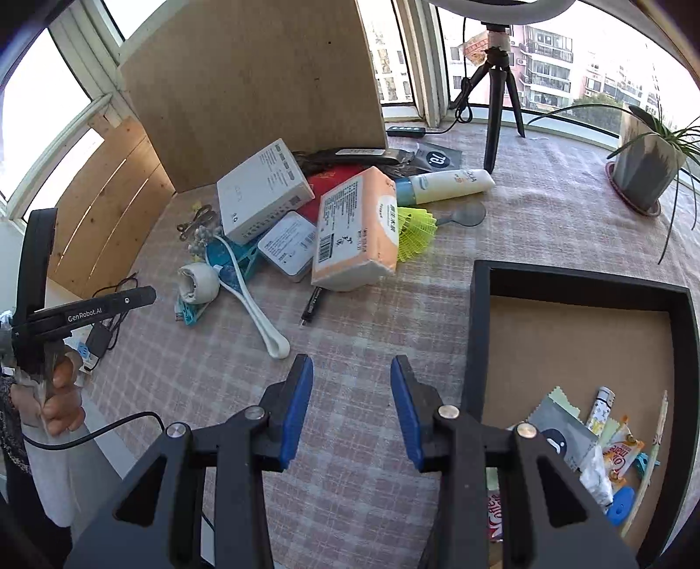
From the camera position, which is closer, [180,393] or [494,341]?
[494,341]

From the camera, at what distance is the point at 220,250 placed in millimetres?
356

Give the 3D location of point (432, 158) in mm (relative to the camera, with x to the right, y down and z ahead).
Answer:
(120, -195, 350)

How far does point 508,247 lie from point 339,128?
0.293 meters

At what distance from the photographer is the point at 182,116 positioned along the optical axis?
1.249ft

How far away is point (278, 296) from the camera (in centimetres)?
31.2

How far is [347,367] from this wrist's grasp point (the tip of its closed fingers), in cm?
12.6

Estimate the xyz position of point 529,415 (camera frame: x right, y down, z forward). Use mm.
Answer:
(156, 108, 178)

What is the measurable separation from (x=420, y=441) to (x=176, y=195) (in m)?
0.744

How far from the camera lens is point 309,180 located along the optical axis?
33.4 cm

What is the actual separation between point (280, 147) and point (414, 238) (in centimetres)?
21.9

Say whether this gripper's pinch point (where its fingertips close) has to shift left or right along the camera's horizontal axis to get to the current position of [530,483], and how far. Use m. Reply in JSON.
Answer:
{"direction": "right", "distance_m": 0.045}

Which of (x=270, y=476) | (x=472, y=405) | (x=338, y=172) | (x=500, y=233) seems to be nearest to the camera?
(x=472, y=405)

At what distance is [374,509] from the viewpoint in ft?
0.583

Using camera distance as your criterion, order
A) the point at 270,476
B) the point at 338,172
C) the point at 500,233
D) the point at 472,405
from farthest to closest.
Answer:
1. the point at 338,172
2. the point at 500,233
3. the point at 270,476
4. the point at 472,405

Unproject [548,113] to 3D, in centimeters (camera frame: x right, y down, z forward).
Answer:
(38.1, -34.3, 32.4)

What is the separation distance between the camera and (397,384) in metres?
0.104

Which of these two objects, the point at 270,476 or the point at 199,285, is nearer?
the point at 270,476

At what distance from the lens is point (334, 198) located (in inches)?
10.79

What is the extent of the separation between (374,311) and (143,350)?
383 mm

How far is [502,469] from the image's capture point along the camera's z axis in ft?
0.206

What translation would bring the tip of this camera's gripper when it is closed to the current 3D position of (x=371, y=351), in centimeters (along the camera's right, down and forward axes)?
(1.9, 2.1, 12.2)

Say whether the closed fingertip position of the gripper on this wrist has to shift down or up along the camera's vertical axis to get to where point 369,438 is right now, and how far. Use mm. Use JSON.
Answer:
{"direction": "down", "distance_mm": 94}

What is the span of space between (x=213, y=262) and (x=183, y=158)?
335 mm

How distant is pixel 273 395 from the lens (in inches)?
3.54

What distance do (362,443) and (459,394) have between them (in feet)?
0.316
